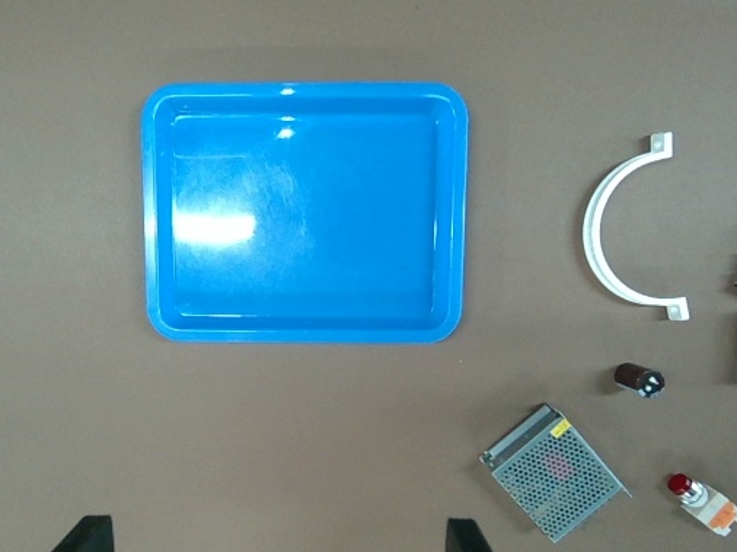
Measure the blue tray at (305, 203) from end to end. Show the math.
True size ≈ 33.3 cm
Edges: (144, 212), (463, 212)
Apparent size = 463 - 144 = 319 px
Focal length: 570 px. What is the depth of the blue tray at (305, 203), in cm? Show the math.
Distance = focal length * true size / apparent size = 570 * 33.3 / 319 = 59.5 cm
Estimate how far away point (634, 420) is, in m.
0.64
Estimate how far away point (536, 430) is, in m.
0.61
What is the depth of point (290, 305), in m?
0.63
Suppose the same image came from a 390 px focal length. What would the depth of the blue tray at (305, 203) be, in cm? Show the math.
Distance = focal length * true size / apparent size = 390 * 33.3 / 319 = 40.7 cm
